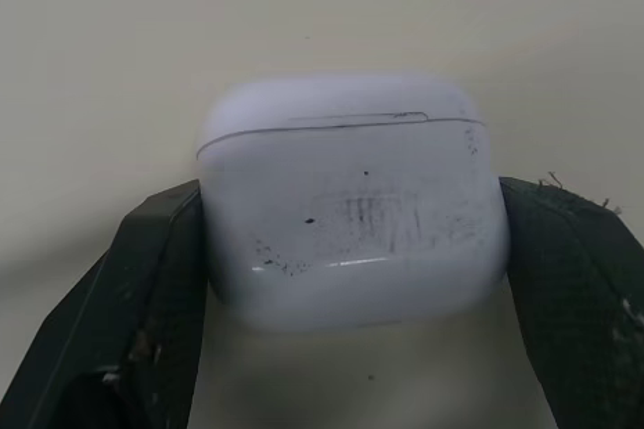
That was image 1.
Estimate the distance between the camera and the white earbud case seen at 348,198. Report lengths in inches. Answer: Roughly 3.3 inches.
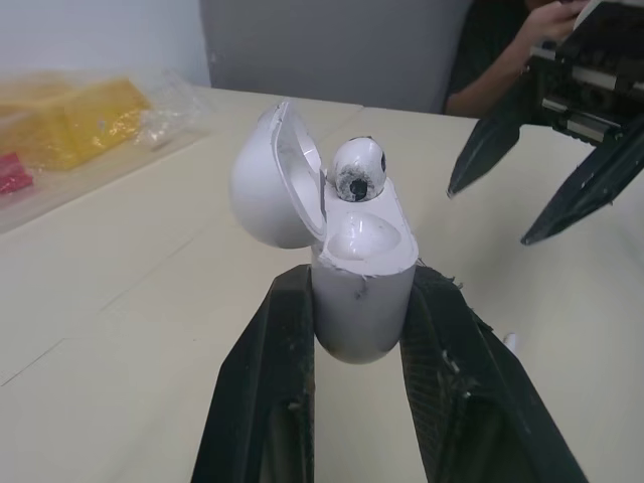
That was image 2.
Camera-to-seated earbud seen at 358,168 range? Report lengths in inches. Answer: Roughly 3.3 inches.
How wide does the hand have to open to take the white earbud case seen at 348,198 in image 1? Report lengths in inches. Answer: Roughly 1.9 inches.
